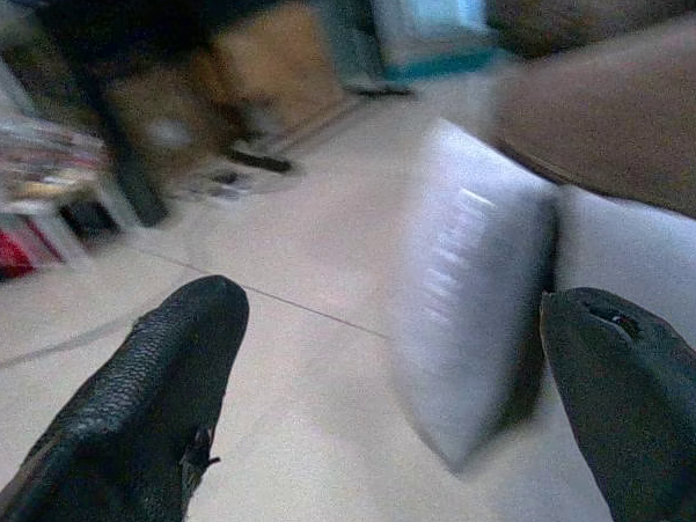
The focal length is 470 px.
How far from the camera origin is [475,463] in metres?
0.631

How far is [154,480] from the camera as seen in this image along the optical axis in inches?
2.50

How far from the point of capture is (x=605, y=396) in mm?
77

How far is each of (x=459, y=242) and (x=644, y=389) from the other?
0.433 metres

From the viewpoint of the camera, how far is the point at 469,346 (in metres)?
0.536

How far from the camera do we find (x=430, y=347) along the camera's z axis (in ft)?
1.853

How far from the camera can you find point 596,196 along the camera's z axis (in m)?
0.413

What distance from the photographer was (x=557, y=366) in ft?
0.297

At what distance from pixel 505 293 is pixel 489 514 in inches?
11.53

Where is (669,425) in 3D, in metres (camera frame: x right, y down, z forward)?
(0.044, 0.022, 0.063)

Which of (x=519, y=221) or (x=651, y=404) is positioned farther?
(x=519, y=221)

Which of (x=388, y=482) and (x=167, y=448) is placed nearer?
(x=167, y=448)

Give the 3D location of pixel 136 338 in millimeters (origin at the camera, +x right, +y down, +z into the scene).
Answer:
(-31, 11, 70)

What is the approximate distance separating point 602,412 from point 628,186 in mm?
408

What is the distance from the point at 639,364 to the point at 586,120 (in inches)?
18.57

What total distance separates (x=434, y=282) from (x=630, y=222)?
212 millimetres

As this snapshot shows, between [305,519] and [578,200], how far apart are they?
0.538 m

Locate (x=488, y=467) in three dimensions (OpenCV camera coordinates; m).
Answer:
(0.189, 0.277, 0.627)

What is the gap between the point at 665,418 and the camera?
64mm

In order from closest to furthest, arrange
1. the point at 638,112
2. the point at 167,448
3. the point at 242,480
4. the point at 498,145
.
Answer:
the point at 167,448 → the point at 638,112 → the point at 498,145 → the point at 242,480

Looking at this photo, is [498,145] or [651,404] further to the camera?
[498,145]

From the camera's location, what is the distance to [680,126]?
399 mm

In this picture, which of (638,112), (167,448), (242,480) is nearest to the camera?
(167,448)
